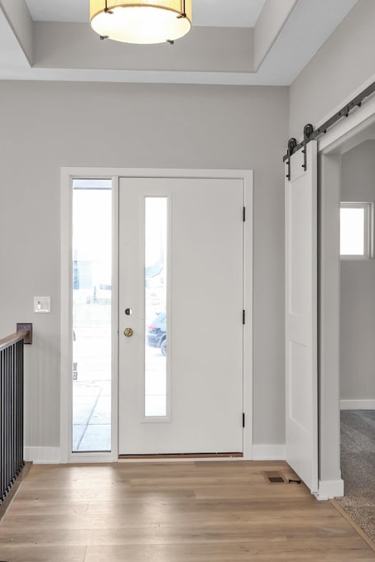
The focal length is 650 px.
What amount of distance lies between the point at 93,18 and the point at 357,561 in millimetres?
2736

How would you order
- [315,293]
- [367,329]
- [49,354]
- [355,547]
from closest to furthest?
[355,547] < [315,293] < [49,354] < [367,329]

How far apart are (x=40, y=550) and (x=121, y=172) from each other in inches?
99.6

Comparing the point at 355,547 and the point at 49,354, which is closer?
the point at 355,547

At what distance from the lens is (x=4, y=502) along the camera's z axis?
3.75 m

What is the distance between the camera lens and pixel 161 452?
4.63 meters

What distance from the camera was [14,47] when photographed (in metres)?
3.86

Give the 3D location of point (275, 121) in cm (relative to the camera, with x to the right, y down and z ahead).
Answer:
(64, -117, 466)

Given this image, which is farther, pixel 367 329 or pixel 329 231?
pixel 367 329

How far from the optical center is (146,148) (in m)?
4.61

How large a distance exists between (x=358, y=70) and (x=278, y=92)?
1.59 metres

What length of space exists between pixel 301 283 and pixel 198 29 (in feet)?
5.97

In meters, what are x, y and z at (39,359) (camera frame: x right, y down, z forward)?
(-1.03, 0.55, 4.58)

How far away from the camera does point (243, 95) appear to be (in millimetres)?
4633

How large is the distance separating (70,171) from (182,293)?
1167 millimetres

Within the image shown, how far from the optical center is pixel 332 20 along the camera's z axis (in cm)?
334

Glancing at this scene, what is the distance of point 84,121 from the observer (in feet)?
15.0

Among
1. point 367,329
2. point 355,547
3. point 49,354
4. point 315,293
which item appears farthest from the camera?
point 367,329

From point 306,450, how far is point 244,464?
739mm

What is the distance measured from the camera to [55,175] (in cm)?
457

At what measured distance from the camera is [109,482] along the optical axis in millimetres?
4133

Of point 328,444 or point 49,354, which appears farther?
point 49,354

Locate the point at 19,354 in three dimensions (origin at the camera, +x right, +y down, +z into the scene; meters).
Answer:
(-1.12, 0.49, 4.36)
